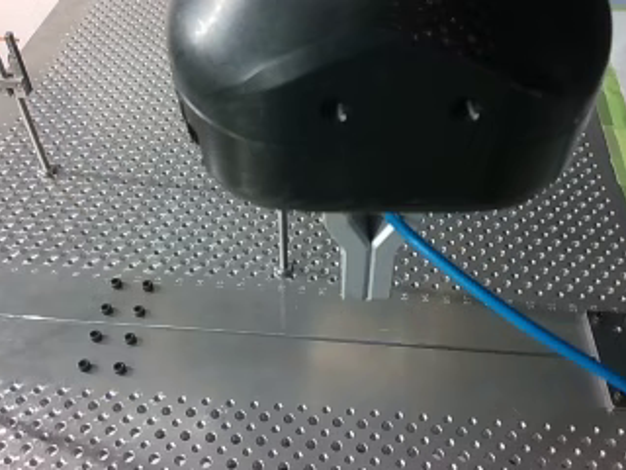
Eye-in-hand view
Q: Determine whether the surface at (339, 398) or the surface at (34, 257) is closer to the camera.
A: The surface at (339, 398).
Q: Is the camera more than 300 millimeters away from the surface at (331, 322)?
A: Yes.
Q: Does the surface at (212, 235) sit beyond the 300 millimeters mark from the camera?
A: Yes.
Q: what's the real distance the surface at (212, 235) to the surface at (34, 257)
(in mm)
A: 175 millimeters.
Q: How much more remote from the camera is the surface at (597, 239) than the surface at (173, 331)? (in mm)
A: 91 millimeters.
